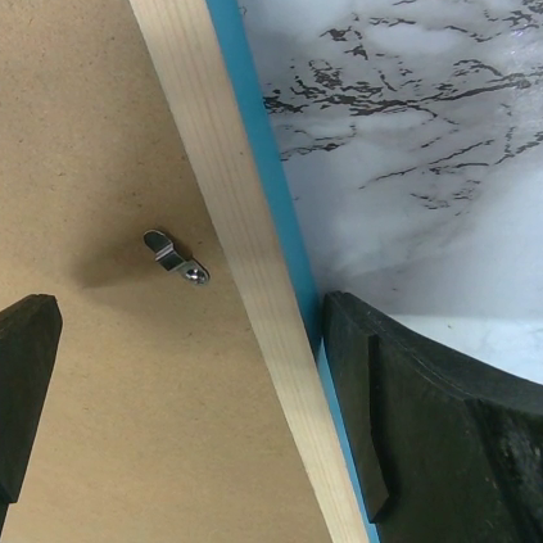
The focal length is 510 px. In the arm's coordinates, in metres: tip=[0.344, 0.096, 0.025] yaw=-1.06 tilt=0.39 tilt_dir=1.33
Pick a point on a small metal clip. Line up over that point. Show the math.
Small metal clip: at (168, 257)
Going straight down, the gripper lands at: (195, 292)
Gap right in the picture ~ -0.007 m
Gap up in the picture ~ 0.013 m
Picture right, in the arm's axes = (cos(yaw), sin(yaw)) = (cos(-1.06), sin(-1.06)) = (0.489, -0.872)
Picture up, in the arm's axes = (-sin(yaw), cos(yaw)) = (0.872, 0.489)
Move = gap right * picture right + gap up * picture up = -0.007 * (0.489, -0.872) + 0.013 * (0.872, 0.489) = (0.008, 0.012) m
Target = tip + move = (0.344, 0.096) + (0.008, 0.012) = (0.352, 0.108) m
Distance to move = sqrt(0.008**2 + 0.012**2) = 0.014 m
Lined up before moving (within 0.02 m)? 0.014 < 0.02, so yes
